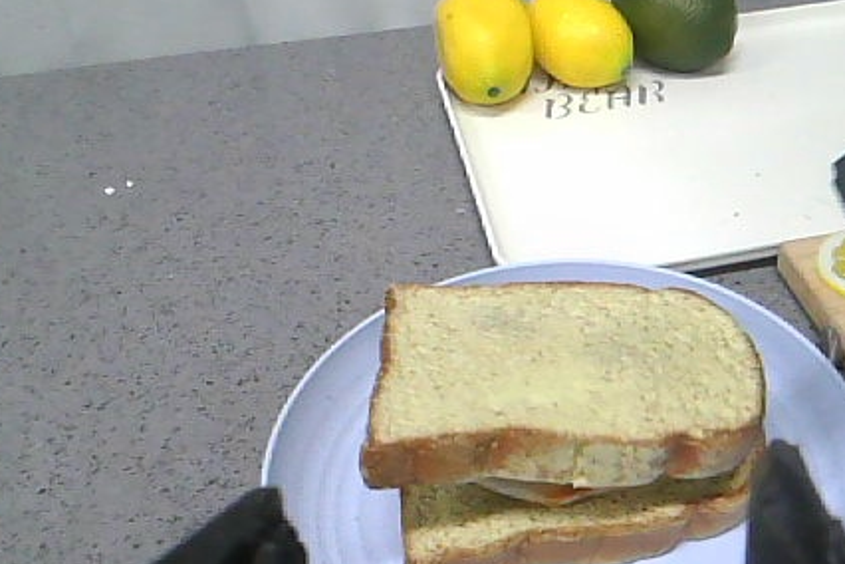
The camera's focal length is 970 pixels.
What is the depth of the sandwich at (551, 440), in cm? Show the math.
Physical size ≈ 13.7 cm
Endpoints: (363, 443), (762, 437)
Size in pixels = sqrt((762 - 363)^2 + (443 - 437)^2) = 399 px
Distance from the camera = focal length * physical size / size in pixels = 970 * 13.7 / 399 = 33.3 cm
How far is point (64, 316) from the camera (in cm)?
48.5
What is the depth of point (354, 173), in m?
0.58
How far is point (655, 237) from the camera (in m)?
0.51
